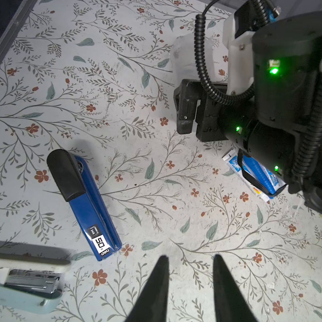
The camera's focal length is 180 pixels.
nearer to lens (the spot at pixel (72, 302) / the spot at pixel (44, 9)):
The spot at pixel (72, 302).
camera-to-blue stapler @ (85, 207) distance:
25.1 centimetres.
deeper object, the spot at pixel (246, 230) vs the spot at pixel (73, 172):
The spot at pixel (246, 230).
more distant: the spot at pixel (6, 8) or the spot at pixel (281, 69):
The spot at pixel (6, 8).
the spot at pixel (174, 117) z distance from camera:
34.7 centimetres.
